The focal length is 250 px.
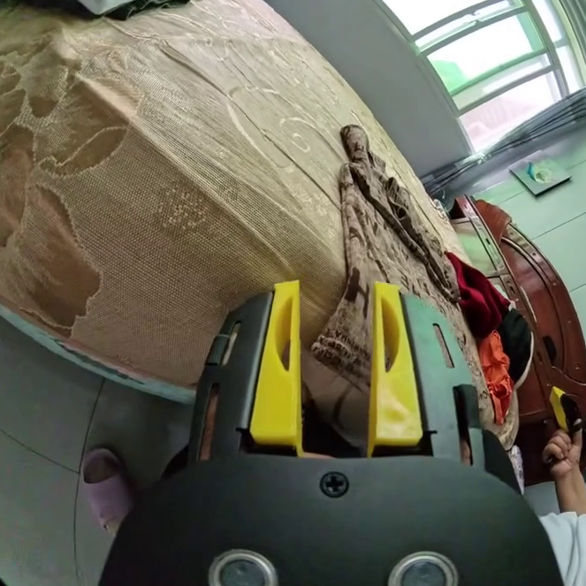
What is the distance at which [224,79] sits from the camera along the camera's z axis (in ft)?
0.745

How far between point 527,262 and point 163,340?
227.8cm

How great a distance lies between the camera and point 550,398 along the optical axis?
81.7 centimetres

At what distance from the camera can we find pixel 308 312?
20.8 centimetres

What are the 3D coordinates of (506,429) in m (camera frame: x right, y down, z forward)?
(0.972, 0.661, 0.777)

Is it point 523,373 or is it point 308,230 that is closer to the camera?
point 308,230

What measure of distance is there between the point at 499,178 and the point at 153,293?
3.229m

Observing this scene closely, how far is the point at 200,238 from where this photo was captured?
0.160 metres

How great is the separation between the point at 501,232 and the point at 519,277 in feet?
1.840

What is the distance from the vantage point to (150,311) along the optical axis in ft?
0.541

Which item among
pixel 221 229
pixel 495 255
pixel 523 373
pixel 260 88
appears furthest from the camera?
pixel 495 255

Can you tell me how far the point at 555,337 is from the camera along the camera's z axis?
3.319ft

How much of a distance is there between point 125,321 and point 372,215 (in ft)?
1.214

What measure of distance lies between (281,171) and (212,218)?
0.103 m

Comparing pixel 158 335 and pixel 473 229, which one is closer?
pixel 158 335

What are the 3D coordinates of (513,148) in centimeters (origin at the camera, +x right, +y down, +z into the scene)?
(234.2, -162.8, 174.9)

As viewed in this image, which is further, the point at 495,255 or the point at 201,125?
the point at 495,255

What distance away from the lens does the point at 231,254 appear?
6.82 inches

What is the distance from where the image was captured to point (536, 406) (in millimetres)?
846

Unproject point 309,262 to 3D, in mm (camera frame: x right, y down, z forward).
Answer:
(14, -26, 212)

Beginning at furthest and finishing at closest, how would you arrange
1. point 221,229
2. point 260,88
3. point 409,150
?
point 409,150 > point 260,88 > point 221,229

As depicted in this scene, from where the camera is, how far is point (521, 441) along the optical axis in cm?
84.8
